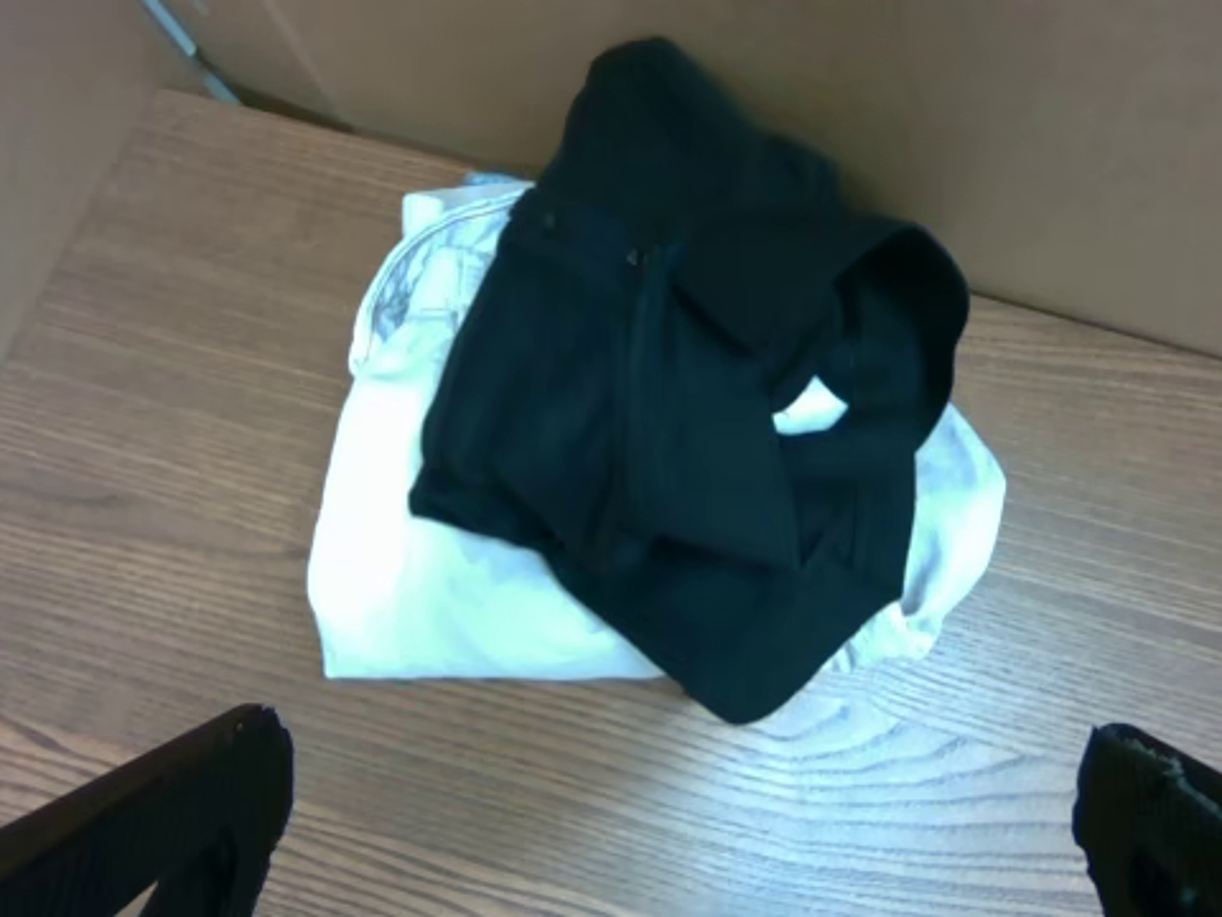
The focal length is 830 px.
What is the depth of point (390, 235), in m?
0.507
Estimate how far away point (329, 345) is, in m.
0.484
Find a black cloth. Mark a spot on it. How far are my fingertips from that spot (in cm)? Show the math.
Where the fingertips would meet: pixel (683, 754), depth ~ 9.5 cm
Black cloth: pixel (691, 289), depth ~ 33.4 cm
Forward = object depth - fingertip depth = 33.4 - 9.5 = 23.9 cm
Right of the fingertips ~ 0.1 cm
Down from the fingertips ~ -10.3 cm
Straight-line distance = sqrt(forward**2 + right**2 + down**2) = sqrt(23.9**2 + 0.1**2 + (-10.3)**2) = 26.0 cm
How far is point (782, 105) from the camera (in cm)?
39.0
